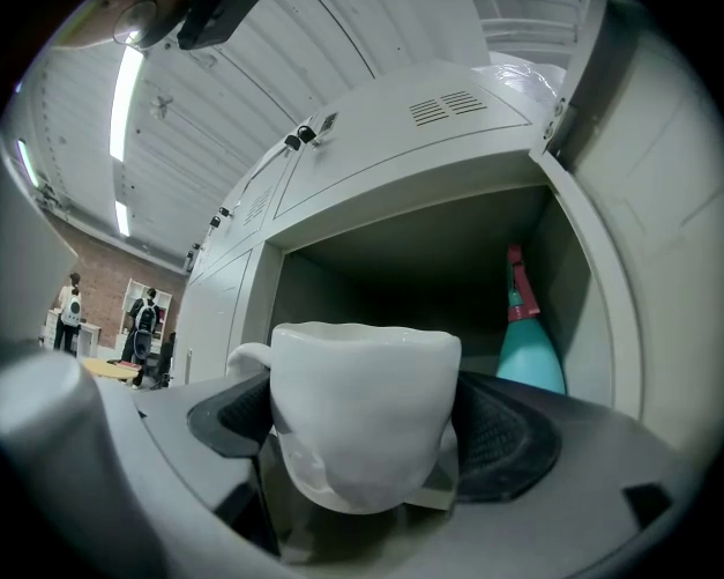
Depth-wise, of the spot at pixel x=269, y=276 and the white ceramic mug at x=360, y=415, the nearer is the white ceramic mug at x=360, y=415.
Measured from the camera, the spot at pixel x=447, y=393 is 7 cm away.
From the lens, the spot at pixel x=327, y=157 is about 17 cm away.
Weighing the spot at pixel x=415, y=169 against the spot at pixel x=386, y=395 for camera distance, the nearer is the spot at pixel x=386, y=395.
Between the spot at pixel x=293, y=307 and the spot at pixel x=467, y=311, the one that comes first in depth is the spot at pixel x=293, y=307.
